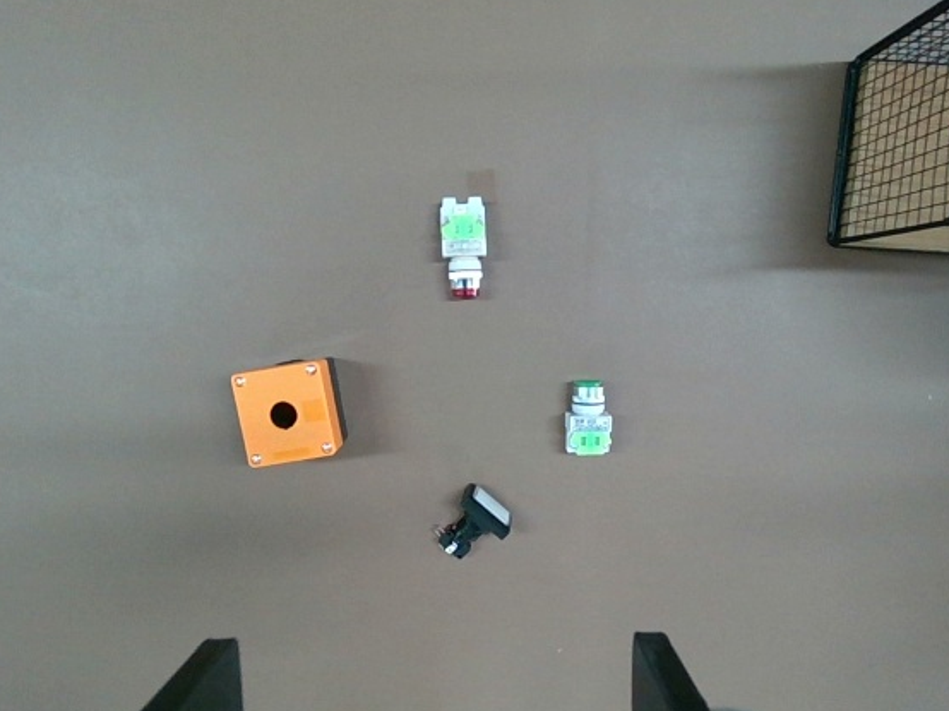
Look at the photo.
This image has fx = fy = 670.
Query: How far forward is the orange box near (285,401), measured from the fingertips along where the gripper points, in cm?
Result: Approx. 37.1 cm.
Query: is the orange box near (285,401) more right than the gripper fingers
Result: No
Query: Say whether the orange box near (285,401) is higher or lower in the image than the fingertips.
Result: Higher.
